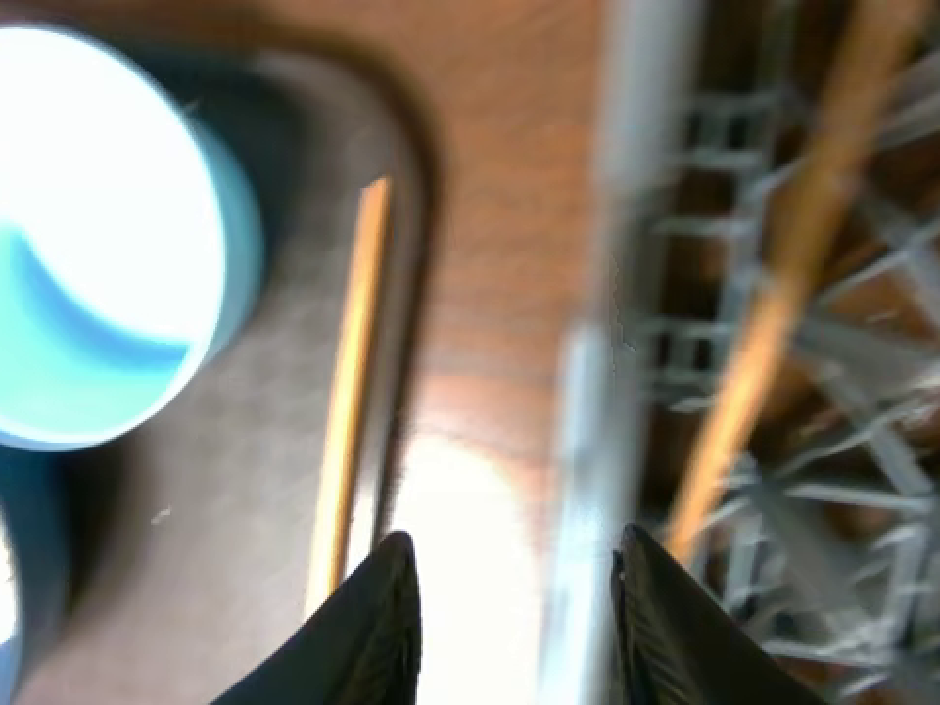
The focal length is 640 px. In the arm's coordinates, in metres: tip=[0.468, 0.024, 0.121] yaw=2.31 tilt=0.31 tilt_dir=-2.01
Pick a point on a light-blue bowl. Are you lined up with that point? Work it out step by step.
Light-blue bowl: at (73, 235)
Where the gripper would land: (553, 397)
Error right in the picture: about -0.172 m
Error up in the picture: about 0.056 m
Picture right, in the arm's axes = (cos(yaw), sin(yaw)) = (cos(2.31), sin(2.31)) = (-0.674, 0.739)
Picture up, in the arm's axes = (-sin(yaw), cos(yaw)) = (-0.739, -0.674)
Move = error right * picture right + error up * picture up = -0.172 * (-0.674, 0.739) + 0.056 * (-0.739, -0.674) = (0.075, -0.165) m
Goal = tip + move = (0.468, 0.024) + (0.075, -0.165) = (0.543, -0.141) m
Distance to move = sqrt(0.075^2 + (-0.165)^2) = 0.181 m
Lined up (within 0.02 m)? 0.181 >= 0.02, so no
